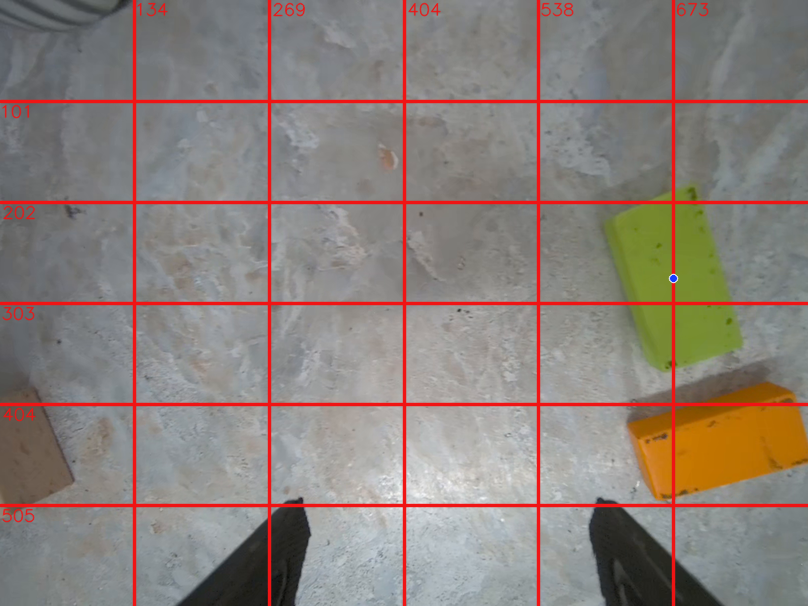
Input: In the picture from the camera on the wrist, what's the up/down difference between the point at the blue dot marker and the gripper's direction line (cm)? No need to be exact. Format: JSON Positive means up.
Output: {"up_cm": 4}
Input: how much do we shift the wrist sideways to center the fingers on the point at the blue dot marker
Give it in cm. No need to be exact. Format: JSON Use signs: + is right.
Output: {"right_cm": 9}
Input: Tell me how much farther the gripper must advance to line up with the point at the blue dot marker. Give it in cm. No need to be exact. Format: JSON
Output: {"estimate_cm": 6}
